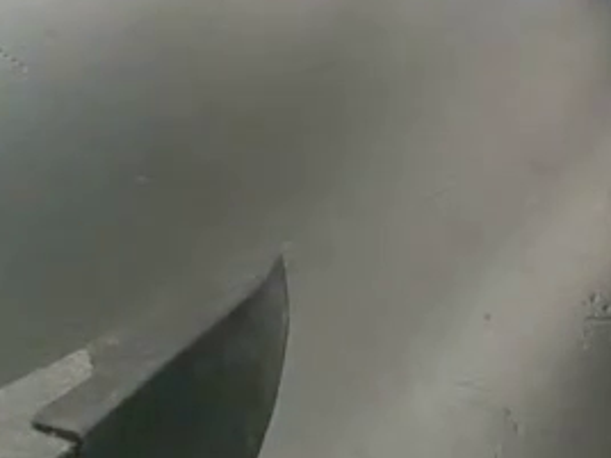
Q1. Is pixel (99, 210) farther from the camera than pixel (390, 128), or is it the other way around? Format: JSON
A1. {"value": "pixel (390, 128)"}

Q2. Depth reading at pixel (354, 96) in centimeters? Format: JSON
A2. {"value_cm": 25.1}

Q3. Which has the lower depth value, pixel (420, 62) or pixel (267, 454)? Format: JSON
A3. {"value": "pixel (267, 454)"}

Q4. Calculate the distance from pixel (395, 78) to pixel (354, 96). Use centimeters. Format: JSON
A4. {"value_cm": 2.0}

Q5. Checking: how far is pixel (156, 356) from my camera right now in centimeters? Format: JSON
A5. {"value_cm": 7.9}

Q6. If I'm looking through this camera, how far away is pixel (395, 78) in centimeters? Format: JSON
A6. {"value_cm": 26.0}

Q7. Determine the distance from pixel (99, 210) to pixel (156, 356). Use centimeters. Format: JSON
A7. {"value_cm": 13.8}

